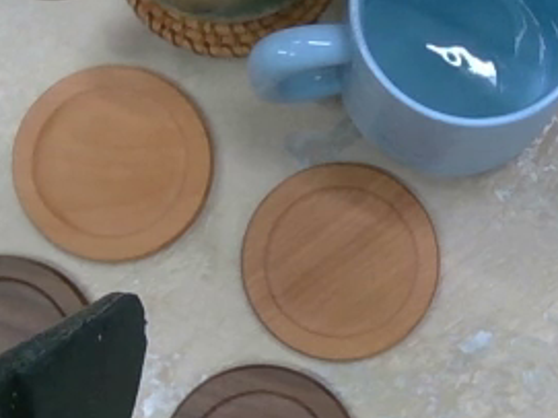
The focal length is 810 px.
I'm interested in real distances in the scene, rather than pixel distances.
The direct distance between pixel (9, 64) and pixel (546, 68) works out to 25 cm.
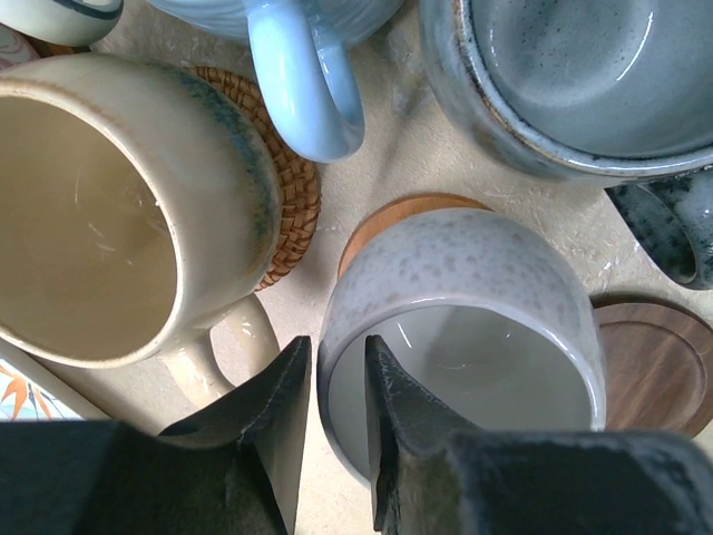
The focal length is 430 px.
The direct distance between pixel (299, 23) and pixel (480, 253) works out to 8 cm.
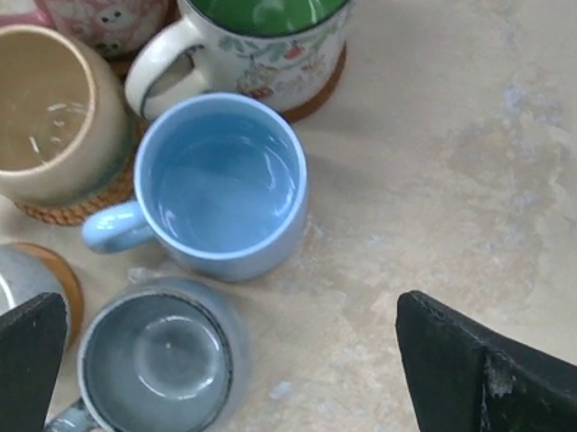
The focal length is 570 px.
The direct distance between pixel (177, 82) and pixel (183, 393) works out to 21 cm.
